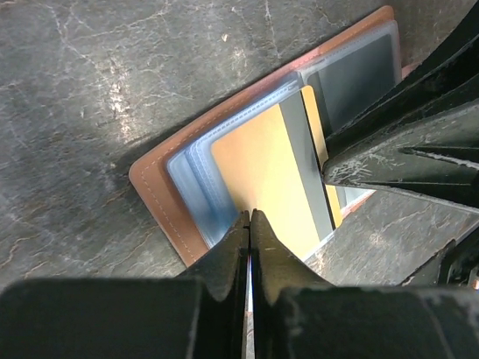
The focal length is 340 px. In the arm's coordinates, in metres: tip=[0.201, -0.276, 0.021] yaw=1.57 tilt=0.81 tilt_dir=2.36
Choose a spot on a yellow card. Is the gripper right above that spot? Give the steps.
Yellow card: at (265, 161)
Spot straight below the gripper: (231, 210)
Gap right in the image: about 0.011 m
Gap up in the image: about 0.025 m
Image right, in the arm's axes = (cos(yaw), sin(yaw)) = (cos(1.57), sin(1.57)) = (0.001, 1.000)
Image up, in the arm's axes = (-sin(yaw), cos(yaw)) = (-1.000, 0.001)
Move = gap right * image right + gap up * image up = 0.011 * (0.001, 1.000) + 0.025 * (-1.000, 0.001) = (-0.025, 0.011) m
Target = tip + move = (0.201, -0.276) + (-0.025, 0.011) = (0.176, -0.265) m
Distance to move = sqrt((-0.025)^2 + 0.011^2) = 0.027 m
Lined up (within 0.02 m)? 0.027 >= 0.02, so no
